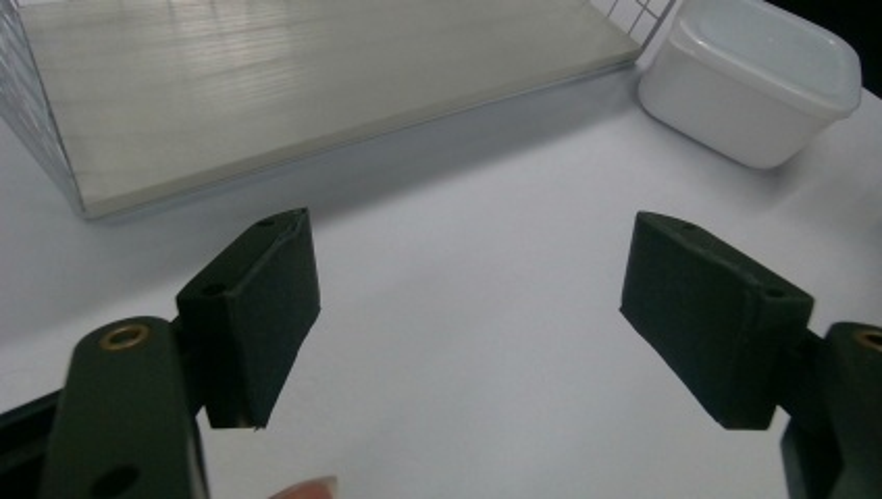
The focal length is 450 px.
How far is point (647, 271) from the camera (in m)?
0.101
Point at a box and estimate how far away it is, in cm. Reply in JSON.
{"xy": [751, 80], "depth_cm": 28.4}
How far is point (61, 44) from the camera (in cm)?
24.0
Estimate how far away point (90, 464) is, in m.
0.049
